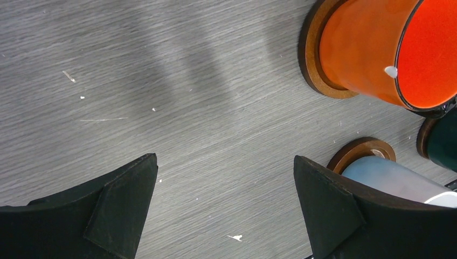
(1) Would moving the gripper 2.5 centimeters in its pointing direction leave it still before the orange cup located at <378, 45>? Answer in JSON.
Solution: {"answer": true}
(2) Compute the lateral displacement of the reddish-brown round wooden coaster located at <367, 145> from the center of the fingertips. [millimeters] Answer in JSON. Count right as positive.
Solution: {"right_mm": 173}
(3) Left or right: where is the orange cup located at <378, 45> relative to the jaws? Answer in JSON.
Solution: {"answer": "right"}
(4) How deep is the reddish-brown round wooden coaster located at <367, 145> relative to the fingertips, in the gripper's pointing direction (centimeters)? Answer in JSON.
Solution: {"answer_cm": 8.6}
